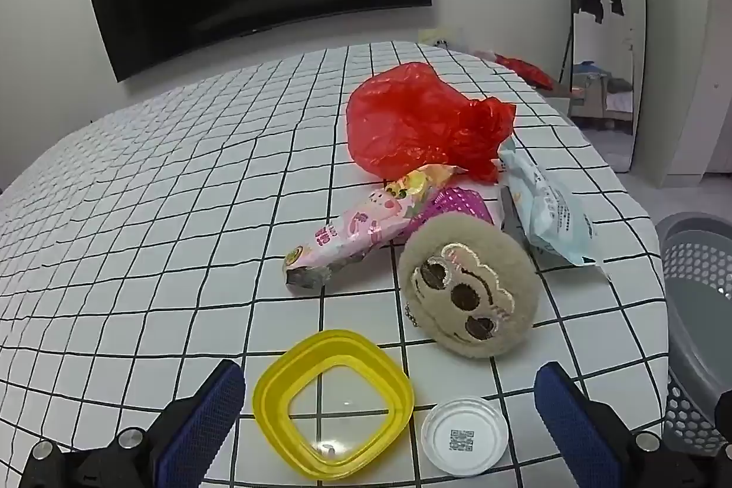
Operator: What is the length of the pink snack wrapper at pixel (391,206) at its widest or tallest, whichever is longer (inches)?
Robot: ~4.7 inches
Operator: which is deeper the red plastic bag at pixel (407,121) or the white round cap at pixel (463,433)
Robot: the red plastic bag
